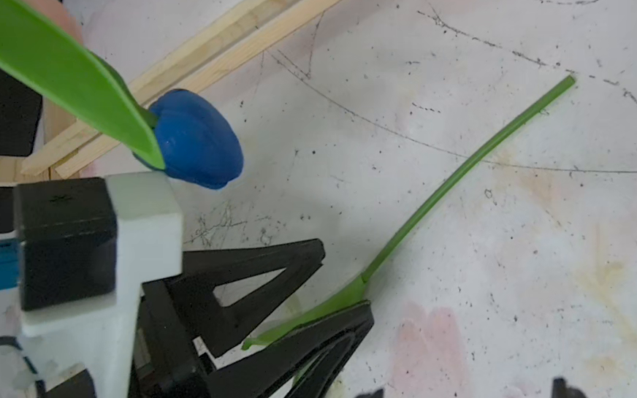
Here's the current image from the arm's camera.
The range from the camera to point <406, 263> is 0.29m.
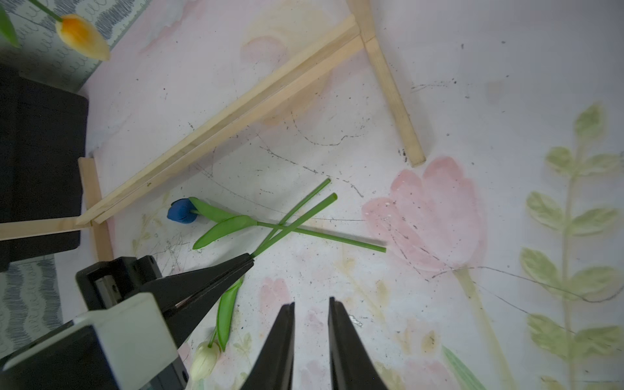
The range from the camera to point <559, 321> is 0.18m.
